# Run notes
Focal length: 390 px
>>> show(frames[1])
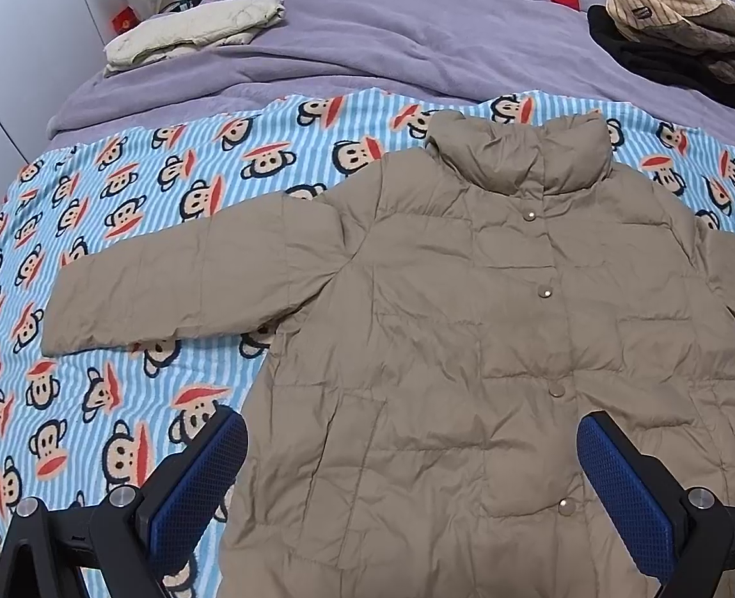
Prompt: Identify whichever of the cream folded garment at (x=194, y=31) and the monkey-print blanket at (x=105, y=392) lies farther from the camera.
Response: the cream folded garment

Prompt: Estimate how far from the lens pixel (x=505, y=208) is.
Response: approximately 42.3 cm

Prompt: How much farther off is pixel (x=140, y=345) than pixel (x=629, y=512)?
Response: approximately 34.0 cm

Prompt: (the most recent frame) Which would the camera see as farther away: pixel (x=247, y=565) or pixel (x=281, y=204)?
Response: pixel (x=281, y=204)

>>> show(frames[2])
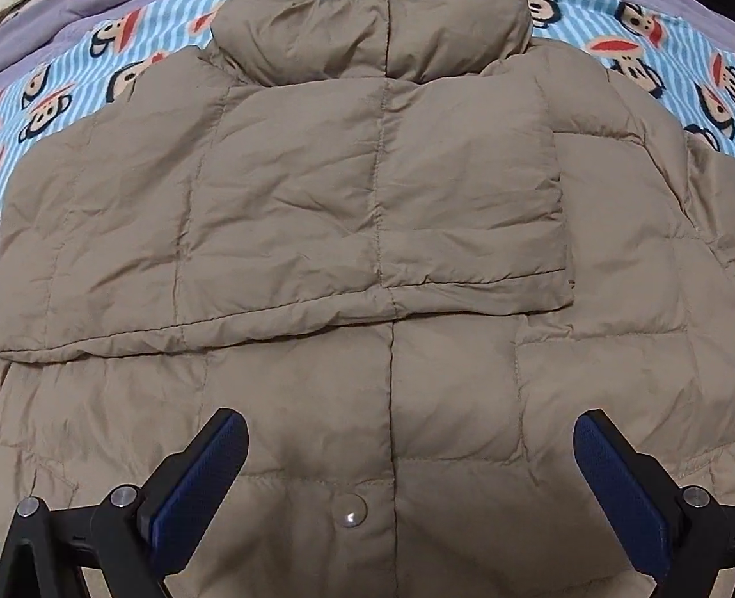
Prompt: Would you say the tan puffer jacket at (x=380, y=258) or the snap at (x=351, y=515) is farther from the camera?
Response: the tan puffer jacket

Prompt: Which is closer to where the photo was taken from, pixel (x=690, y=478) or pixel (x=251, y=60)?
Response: pixel (x=690, y=478)

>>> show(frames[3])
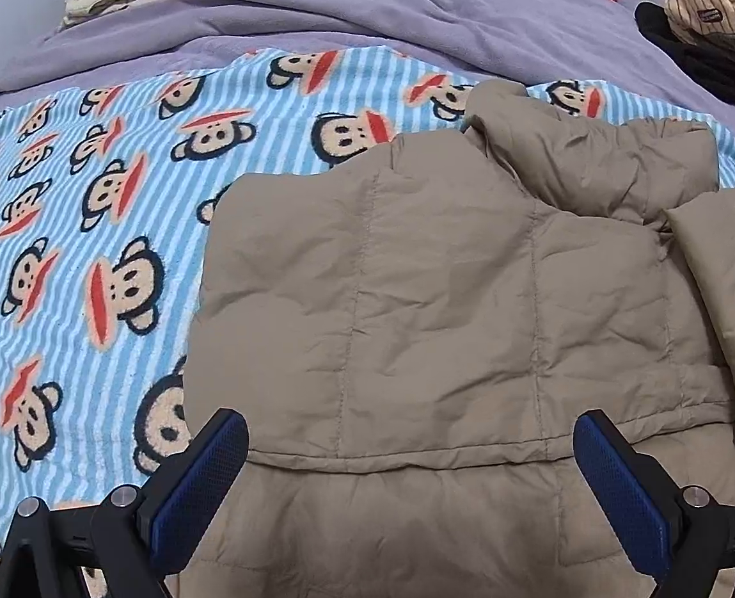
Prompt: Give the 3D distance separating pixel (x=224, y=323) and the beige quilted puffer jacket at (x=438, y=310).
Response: approximately 11.2 cm

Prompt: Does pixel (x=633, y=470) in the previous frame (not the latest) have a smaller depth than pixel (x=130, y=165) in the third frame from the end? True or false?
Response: true

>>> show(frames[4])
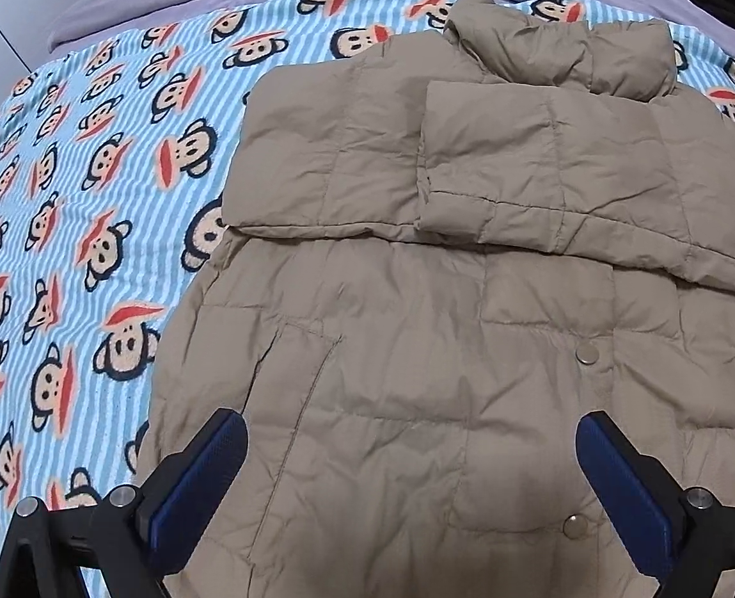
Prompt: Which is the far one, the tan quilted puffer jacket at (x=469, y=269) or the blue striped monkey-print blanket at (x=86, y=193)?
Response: the blue striped monkey-print blanket

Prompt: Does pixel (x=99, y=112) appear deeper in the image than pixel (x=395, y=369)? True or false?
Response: true

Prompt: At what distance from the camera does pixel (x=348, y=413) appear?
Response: approximately 21.9 cm

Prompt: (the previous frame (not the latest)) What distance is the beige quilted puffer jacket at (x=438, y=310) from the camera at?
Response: approximately 20.3 cm

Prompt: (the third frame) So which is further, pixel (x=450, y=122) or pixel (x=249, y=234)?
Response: pixel (x=450, y=122)

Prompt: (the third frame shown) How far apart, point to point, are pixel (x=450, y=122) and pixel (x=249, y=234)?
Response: approximately 21.6 cm

